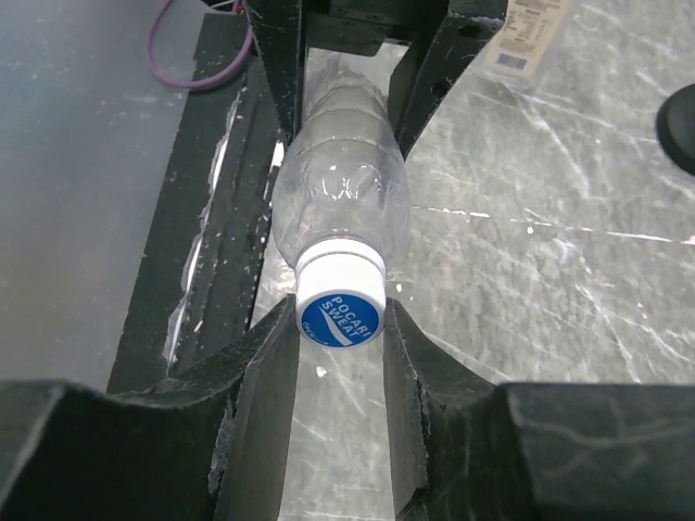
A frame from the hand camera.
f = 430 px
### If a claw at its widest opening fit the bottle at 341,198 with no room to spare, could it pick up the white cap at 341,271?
Yes.

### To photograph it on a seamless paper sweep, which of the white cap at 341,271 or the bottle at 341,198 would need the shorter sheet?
The white cap.

